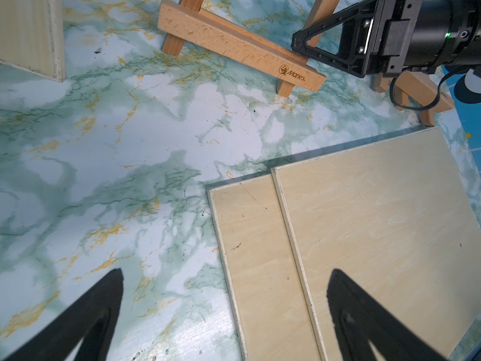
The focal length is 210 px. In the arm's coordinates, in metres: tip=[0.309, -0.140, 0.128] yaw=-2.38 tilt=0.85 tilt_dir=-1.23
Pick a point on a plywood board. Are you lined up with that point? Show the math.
Plywood board: at (275, 329)
Going straight down, the gripper lands at: (169, 253)
Gap right in the image ≈ 0.111 m
Gap up in the image ≈ -0.072 m
Image right, in the arm's axes = (cos(yaw), sin(yaw)) = (cos(-2.38), sin(-2.38)) = (-0.724, -0.690)
Image up, in the arm's axes = (-sin(yaw), cos(yaw)) = (0.690, -0.724)
Move = gap right · image right + gap up · image up = 0.111 · (-0.724, -0.690) + (-0.072) · (0.690, -0.724) = (-0.130, -0.024) m
New position = tip + move = (0.309, -0.140) + (-0.130, -0.024) = (0.179, -0.164) m
Length of the move = √((-0.130)² + (-0.024)²) = 0.132 m
Lined up (within 0.02 m)? 0.132 ≥ 0.02, so no
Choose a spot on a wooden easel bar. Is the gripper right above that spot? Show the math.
Wooden easel bar: at (231, 42)
Going straight down, the gripper lands at: (169, 253)
Gap right in the image ≈ 0.041 m
Gap up in the image ≈ 0.197 m
Image right, in the arm's axes = (cos(yaw), sin(yaw)) = (cos(-2.38), sin(-2.38)) = (-0.724, -0.690)
Image up, in the arm's axes = (-sin(yaw), cos(yaw)) = (0.690, -0.724)
Move = gap right · image right + gap up · image up = 0.041 · (-0.724, -0.690) + 0.197 · (0.690, -0.724) = (0.106, -0.171) m
New position = tip + move = (0.309, -0.140) + (0.106, -0.171) = (0.415, -0.311) m
Length of the move = √(0.106² + (-0.171)²) = 0.201 m
Lined up (within 0.02 m)? 0.201 ≥ 0.02, so no
